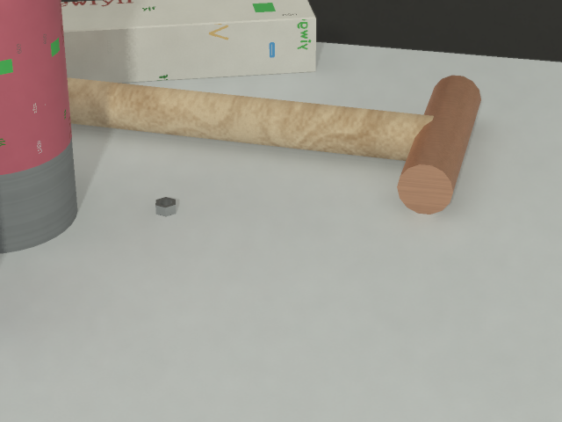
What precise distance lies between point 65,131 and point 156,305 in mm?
98

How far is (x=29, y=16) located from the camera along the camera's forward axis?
0.590 metres

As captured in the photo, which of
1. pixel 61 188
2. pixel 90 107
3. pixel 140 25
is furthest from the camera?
pixel 140 25

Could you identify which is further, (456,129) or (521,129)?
(521,129)

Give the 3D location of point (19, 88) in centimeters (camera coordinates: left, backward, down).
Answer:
(11.3, -60.0, -5.3)

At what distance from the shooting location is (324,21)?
3.820 feet

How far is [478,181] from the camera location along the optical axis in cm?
69.6

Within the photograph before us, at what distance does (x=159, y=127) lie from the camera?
73.1 cm

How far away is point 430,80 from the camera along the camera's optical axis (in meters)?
0.807

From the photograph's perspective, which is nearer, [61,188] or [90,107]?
[61,188]

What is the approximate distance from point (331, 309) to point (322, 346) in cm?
2.8

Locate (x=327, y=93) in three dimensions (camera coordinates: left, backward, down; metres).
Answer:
(-0.026, -0.790, -0.067)

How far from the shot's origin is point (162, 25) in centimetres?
79.0

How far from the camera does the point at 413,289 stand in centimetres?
60.6

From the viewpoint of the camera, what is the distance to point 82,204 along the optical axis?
26.55 inches

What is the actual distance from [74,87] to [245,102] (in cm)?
9.4

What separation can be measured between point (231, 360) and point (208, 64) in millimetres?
287

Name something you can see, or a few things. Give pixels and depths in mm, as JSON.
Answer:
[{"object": "hammer", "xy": [303, 127], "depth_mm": 709}]
